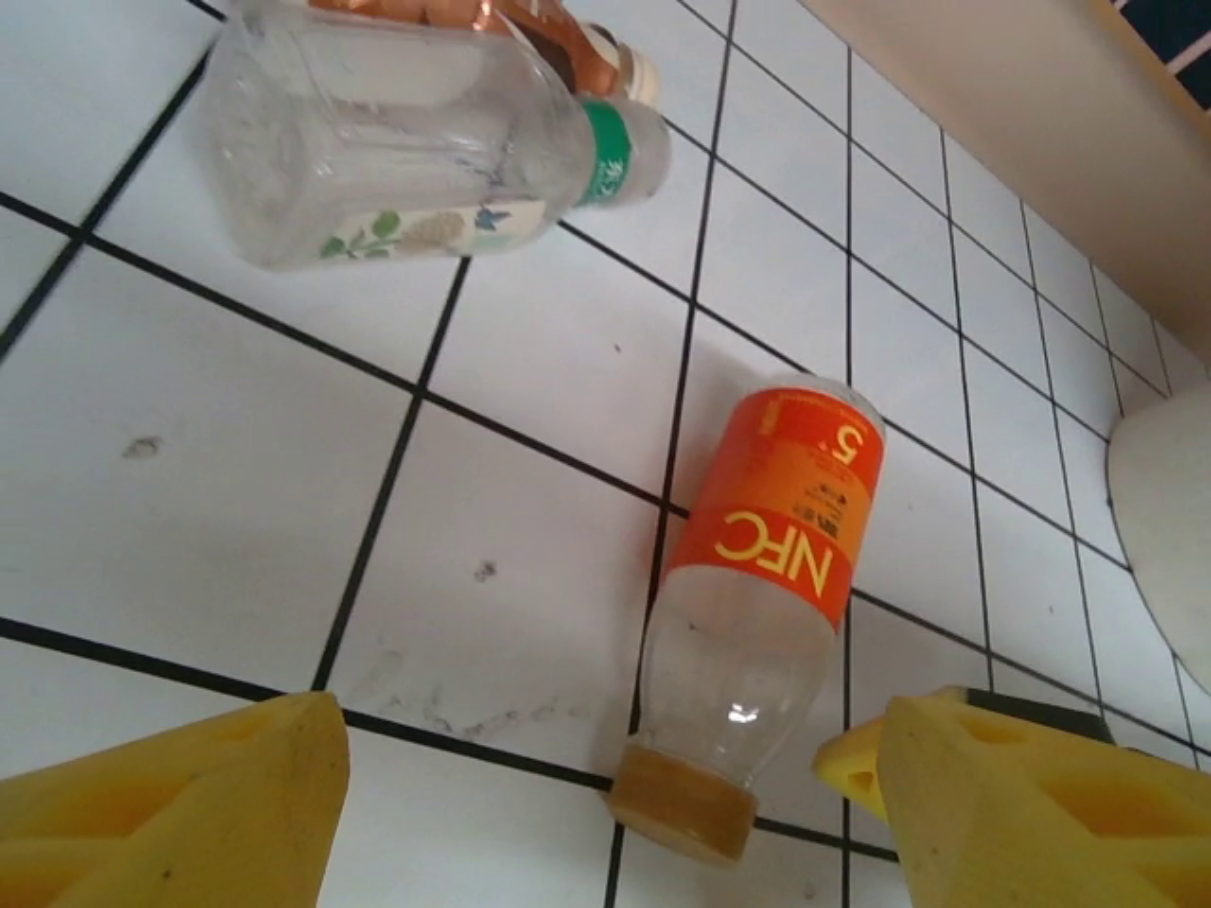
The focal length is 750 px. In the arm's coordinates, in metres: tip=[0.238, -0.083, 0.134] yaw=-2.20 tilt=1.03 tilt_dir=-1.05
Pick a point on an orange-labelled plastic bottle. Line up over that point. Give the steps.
Orange-labelled plastic bottle: pixel (767, 557)
Spot straight below the gripper: (330, 766)
Error right in the picture: about 0.112 m
Error up in the picture: about 0.063 m
Picture right, in the arm's axes = (cos(yaw), sin(yaw)) = (cos(-2.20), sin(-2.20)) = (-0.589, -0.808)
Picture up, in the arm's axes = (-sin(yaw), cos(yaw)) = (0.808, -0.589)
Move = error right * picture right + error up * picture up = 0.112 * (-0.589, -0.808) + 0.063 * (0.808, -0.589) = (-0.015, -0.128) m
New position = tip + move = (0.238, -0.083) + (-0.015, -0.128) = (0.223, -0.211) m
Length of the move = sqrt((-0.015)^2 + (-0.128)^2) = 0.129 m
Lined up before moving (within 0.02 m)? 0.129 >= 0.02, so no
